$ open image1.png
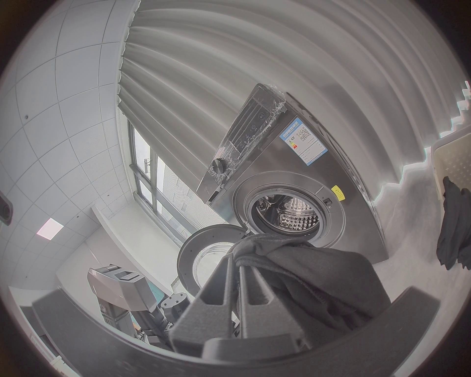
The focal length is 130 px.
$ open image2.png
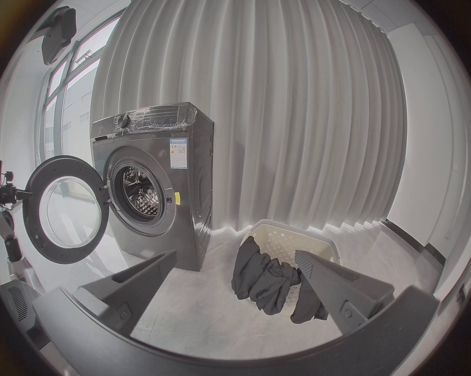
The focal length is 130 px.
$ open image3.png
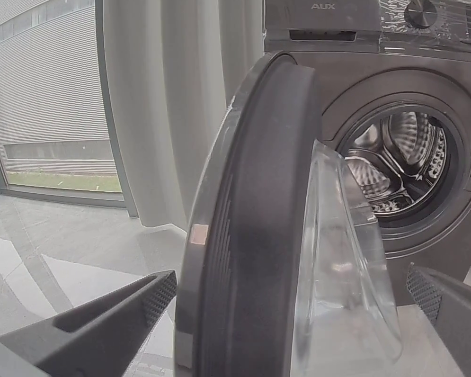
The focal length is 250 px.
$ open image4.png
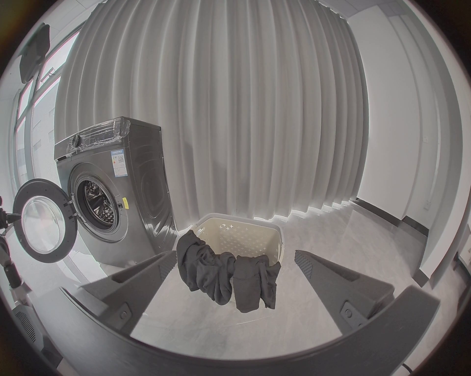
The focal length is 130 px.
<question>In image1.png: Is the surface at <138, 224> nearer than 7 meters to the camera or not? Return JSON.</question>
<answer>{"result": true}</answer>
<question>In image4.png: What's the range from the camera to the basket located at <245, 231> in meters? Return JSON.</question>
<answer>{"result_m": 0.61}</answer>
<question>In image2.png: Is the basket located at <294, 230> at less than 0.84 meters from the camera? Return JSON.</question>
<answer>{"result": true}</answer>
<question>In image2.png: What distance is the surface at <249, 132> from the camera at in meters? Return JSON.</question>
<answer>{"result_m": 0.77}</answer>
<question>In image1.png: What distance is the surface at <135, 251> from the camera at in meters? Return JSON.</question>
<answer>{"result_m": 2.74}</answer>
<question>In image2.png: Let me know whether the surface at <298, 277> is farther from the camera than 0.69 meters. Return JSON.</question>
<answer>{"result": false}</answer>
